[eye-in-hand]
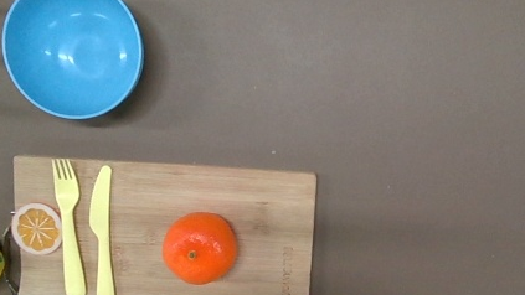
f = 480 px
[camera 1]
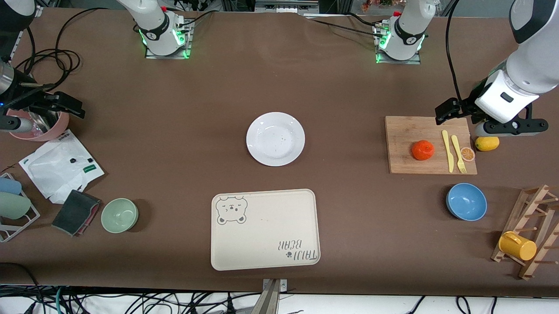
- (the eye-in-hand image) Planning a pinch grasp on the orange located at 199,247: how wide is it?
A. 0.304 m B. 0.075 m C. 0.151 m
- B
